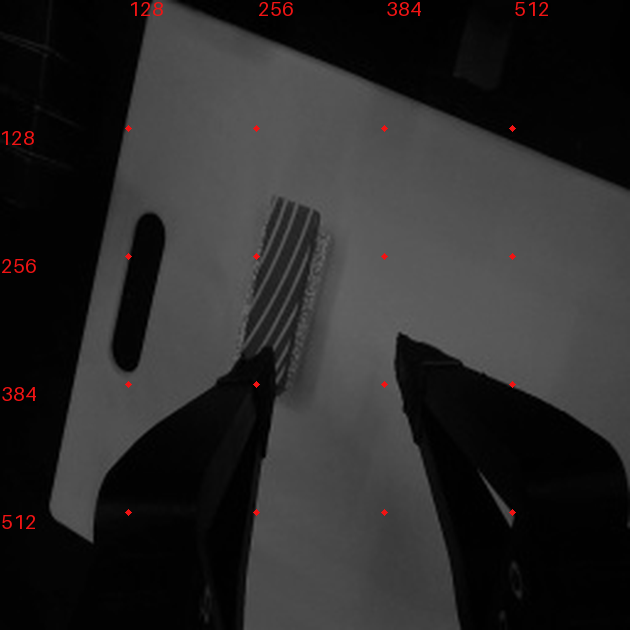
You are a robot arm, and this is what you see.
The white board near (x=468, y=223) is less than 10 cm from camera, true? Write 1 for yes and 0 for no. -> 0
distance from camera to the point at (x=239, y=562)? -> 10.2 cm
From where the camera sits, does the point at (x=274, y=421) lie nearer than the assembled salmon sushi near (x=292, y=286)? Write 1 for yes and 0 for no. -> 0
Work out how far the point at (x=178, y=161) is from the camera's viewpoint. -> 23.5 cm
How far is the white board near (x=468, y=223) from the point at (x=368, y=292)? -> 6.2 cm
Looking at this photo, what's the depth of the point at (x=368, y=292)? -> 22.2 cm
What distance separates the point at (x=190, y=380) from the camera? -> 24.3 cm
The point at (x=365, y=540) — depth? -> 23.3 cm
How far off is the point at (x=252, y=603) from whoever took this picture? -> 24.8 cm
